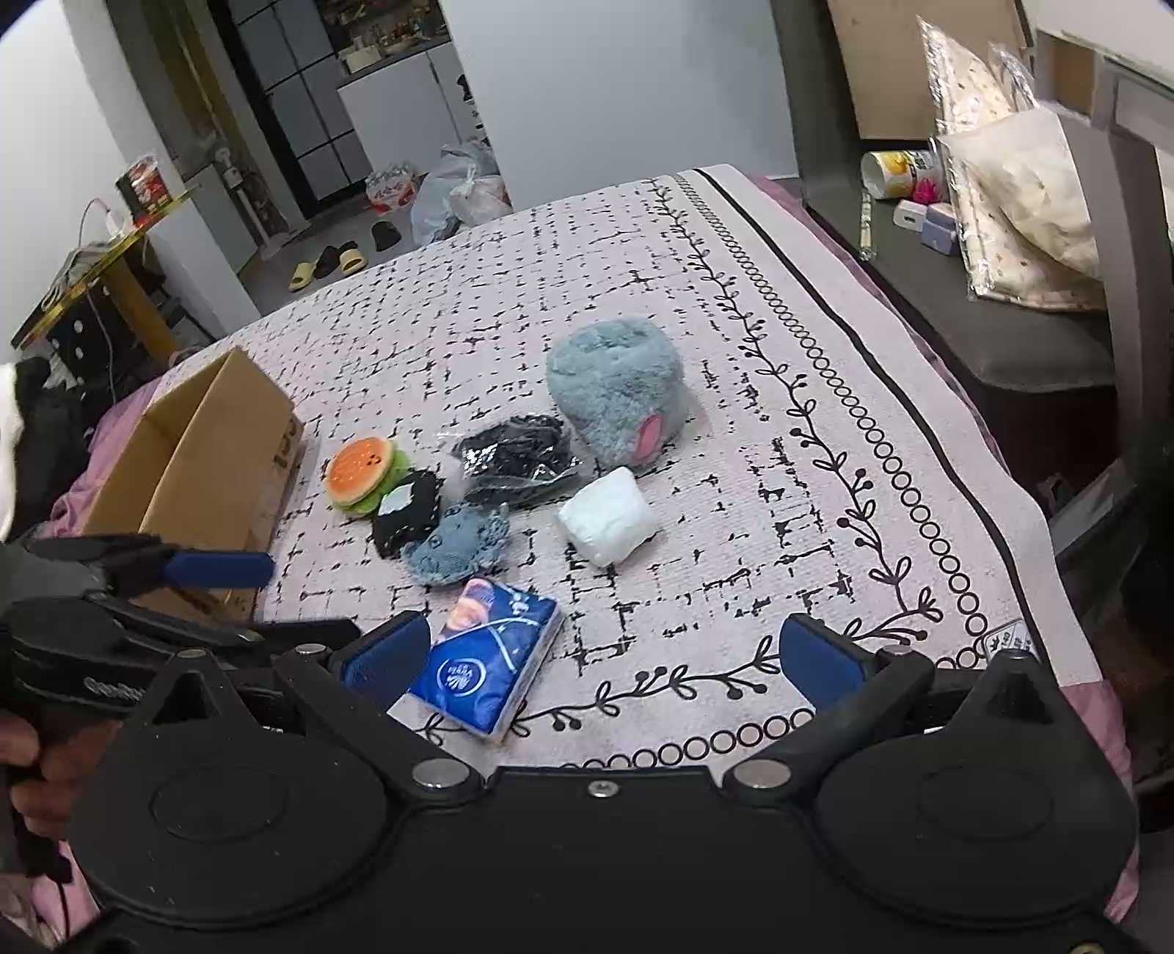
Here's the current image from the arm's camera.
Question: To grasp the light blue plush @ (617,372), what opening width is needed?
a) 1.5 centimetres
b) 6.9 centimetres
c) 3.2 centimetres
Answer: b) 6.9 centimetres

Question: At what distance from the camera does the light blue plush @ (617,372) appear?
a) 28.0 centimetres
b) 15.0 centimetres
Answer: a) 28.0 centimetres

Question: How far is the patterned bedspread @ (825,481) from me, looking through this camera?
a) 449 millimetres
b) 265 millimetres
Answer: b) 265 millimetres

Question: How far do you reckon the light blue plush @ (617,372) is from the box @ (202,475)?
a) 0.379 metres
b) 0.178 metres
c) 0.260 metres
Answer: c) 0.260 metres

